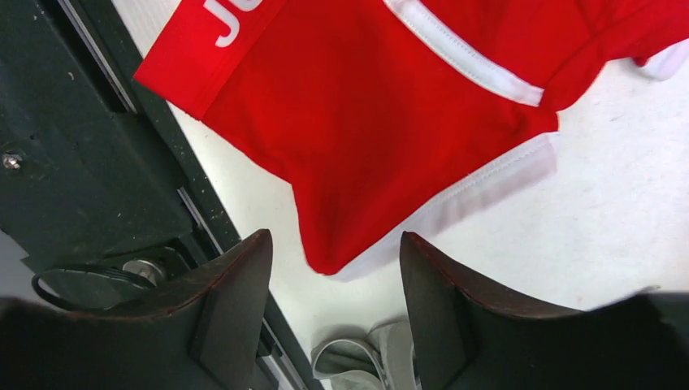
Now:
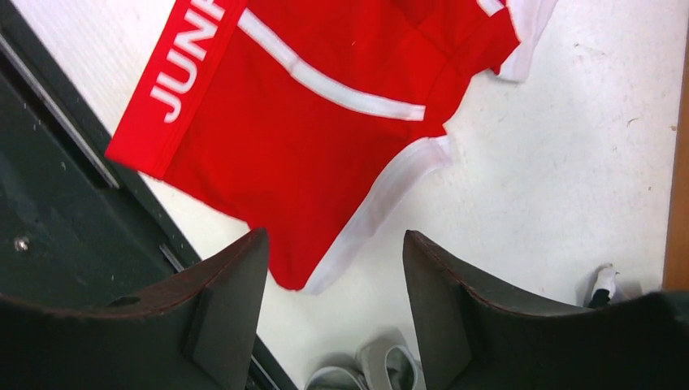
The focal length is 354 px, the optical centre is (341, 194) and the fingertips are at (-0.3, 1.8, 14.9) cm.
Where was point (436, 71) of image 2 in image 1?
[574, 47]
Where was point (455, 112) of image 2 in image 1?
[574, 103]
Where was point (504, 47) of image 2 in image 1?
[668, 37]
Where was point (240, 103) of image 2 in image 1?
[318, 40]
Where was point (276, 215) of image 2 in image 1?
[330, 183]
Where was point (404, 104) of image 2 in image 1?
[521, 81]
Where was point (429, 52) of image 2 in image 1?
[571, 21]
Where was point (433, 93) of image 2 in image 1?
[559, 75]
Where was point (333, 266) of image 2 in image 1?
[376, 258]
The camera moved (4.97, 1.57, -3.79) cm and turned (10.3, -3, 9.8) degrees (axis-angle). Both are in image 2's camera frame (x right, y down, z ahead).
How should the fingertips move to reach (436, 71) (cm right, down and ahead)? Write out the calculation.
In image 1: (574, 47)
Lens distortion: small
Without the rotation = (574, 47) rotated by (-10.3, 3, -9.8) degrees = (562, 76)
Disparity in x = 562 − 436 = 126 px
Pixels from centre = 562 − 341 = 221 px
Depth = (focal length × move right − pixels from centre × move ahead) / disparity = (354 × 4.97 − 221 × (-3.79)) / 126 = (1759.38 − (-837.59)) / 126 = 2596.97 / 126 = 20.6 cm
Right of the camera = (x − centre x) × depth / focal length = (436 − 341) × 20.6 / 354 = 5.5 cm
Down from the camera = (y − centre y) × depth / focal length = (71 − 194) × 20.6 / 354 = -7.2 cm
Offset = (right, down, depth) − fingertips = (5.5, -7.2, 20.6) − (-0.3, 1.8, 14.9) = (5.8, -9.0, 5.7) cm
Between the fingers? no
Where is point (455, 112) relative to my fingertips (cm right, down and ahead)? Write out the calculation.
In image 1: (574, 103)
Lens distortion: small
Without the rotation = (574, 103) rotated by (-10.3, 3, -9.8) degrees = (578, 127)
Disparity in x = 578 − 455 = 123 px
Pixels from centre = 578 − 341 = 237 px
Depth = (focal length × move right − pixels from centre × move ahead) / disparity = (354 × 4.97 − 237 × (-3.79)) / 123 = (1759.38 − (-898.23)) / 123 = 2657.61 / 123 = 21.6 cm
Right of the camera = (x − centre x) × depth / focal length = (455 − 341) × 21.6 / 354 = 7.0 cm
Down from the camera = (y − centre y) × depth / focal length = (112 − 194) × 21.6 / 354 = -5.0 cm
Offset = (right, down, depth) − fingertips = (7.0, -5.0, 21.6) − (-0.3, 1.8, 14.9) = (7.3, -6.8, 6.7) cm
Between the fingers? no
